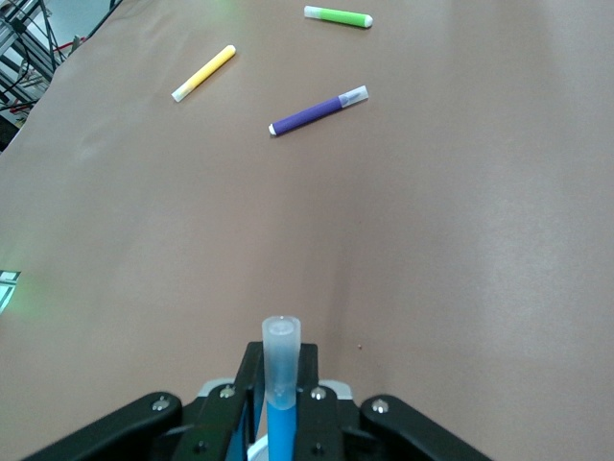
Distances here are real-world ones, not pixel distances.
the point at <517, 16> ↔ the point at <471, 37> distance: 56 millimetres
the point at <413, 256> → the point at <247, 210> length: 197 millimetres
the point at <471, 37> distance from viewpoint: 447 millimetres
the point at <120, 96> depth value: 672 millimetres
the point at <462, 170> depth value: 363 millimetres
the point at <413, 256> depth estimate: 337 millimetres
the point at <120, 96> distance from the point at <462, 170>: 614 millimetres
